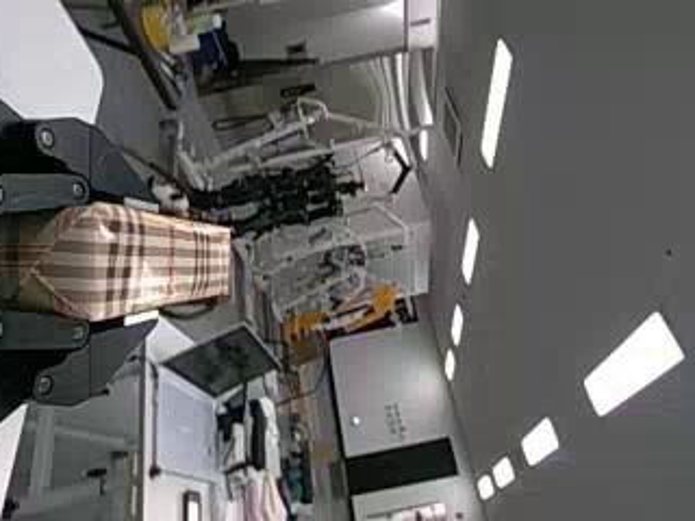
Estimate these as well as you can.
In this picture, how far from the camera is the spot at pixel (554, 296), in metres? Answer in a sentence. Measured from the camera, the spot at pixel (554, 296) is 3.780 m away.
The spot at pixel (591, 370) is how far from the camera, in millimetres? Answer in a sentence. Relative to the camera, the spot at pixel (591, 370) sits at a depth of 3366 mm.
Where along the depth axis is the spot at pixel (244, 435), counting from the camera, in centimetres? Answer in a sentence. The distance between the lens and the spot at pixel (244, 435) is 138.2 cm.
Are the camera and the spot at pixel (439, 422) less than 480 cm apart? nope
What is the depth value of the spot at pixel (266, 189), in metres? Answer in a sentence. The spot at pixel (266, 189) lies at roughly 3.246 m from the camera.
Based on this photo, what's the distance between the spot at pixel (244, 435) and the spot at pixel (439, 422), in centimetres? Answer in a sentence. The direct distance between the spot at pixel (244, 435) and the spot at pixel (439, 422) works out to 914.9 cm.
